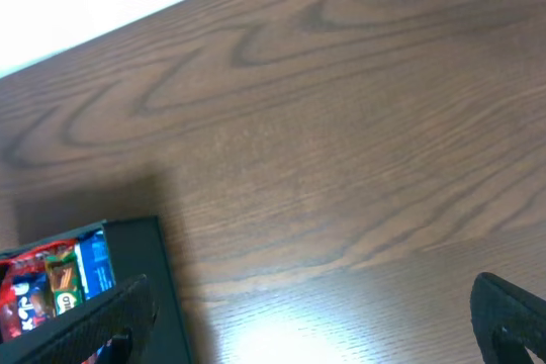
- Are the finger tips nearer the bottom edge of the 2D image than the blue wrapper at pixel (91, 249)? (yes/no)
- Yes.
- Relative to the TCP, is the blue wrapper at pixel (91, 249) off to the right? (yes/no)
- No.
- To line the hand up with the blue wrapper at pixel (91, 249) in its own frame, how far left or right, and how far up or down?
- Left 20.9cm, then down 11.9cm.
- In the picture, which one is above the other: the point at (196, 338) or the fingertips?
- The fingertips.
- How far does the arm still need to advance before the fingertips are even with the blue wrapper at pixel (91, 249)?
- ~18.4cm.
